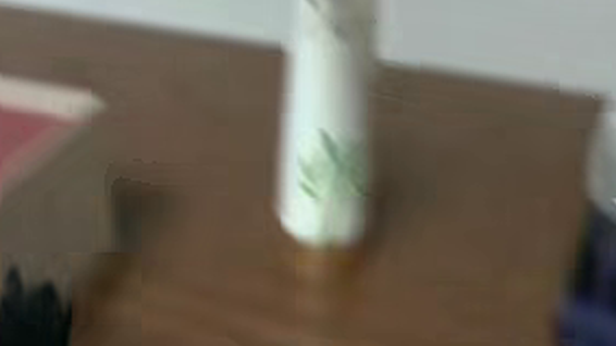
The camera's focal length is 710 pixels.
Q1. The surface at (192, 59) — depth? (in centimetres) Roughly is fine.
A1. 61 centimetres.

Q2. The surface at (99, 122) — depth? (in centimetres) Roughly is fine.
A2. 37 centimetres.

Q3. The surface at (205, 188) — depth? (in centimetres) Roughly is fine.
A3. 46 centimetres.

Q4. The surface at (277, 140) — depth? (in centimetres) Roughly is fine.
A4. 51 centimetres.

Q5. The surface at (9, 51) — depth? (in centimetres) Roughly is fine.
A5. 61 centimetres.

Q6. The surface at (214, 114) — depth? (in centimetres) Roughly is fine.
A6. 54 centimetres.

